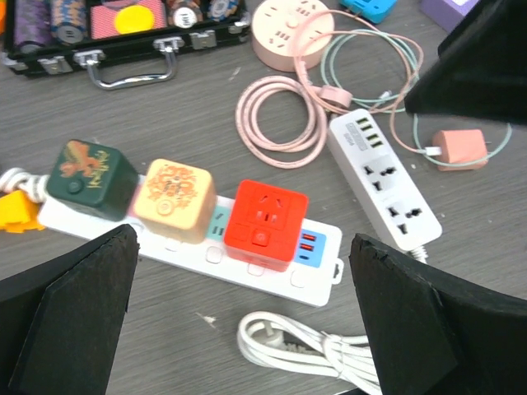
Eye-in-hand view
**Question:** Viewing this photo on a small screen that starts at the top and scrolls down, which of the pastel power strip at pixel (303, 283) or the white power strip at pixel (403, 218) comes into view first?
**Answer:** the white power strip

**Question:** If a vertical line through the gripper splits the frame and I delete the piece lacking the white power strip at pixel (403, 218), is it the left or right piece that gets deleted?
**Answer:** left

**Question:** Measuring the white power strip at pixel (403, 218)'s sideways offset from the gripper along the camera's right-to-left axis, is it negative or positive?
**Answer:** negative

